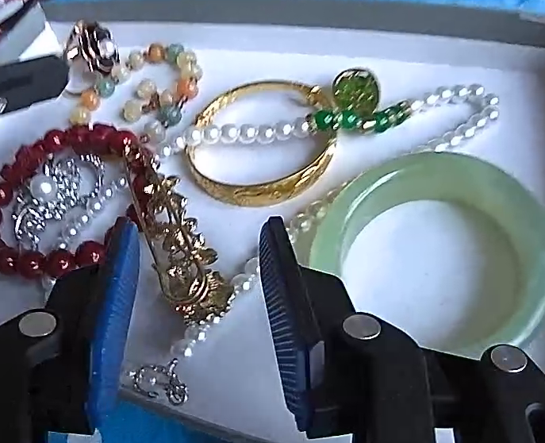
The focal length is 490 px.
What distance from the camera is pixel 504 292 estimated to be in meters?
0.140

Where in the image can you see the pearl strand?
[320, 125]

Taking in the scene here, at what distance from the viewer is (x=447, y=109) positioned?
187 mm

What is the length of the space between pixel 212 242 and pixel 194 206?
1.8cm

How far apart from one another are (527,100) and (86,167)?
186mm

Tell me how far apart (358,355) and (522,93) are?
0.515ft

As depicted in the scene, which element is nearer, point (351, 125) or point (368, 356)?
point (368, 356)

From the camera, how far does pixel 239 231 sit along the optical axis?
0.579 ft

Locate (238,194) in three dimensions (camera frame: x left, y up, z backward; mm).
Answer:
(12, 10, -178)

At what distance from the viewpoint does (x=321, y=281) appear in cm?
9.8

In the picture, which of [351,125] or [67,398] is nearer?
[67,398]

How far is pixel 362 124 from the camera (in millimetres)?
182

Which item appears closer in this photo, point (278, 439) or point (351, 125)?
point (278, 439)

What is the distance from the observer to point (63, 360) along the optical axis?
74mm

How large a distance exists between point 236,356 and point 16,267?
0.088 m

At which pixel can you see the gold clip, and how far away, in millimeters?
[182, 245], 161 millimeters

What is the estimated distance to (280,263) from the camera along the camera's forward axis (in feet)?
0.342

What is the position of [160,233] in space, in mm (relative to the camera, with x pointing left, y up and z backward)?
(38, -4, -164)

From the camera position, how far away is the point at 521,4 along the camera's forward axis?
219 mm
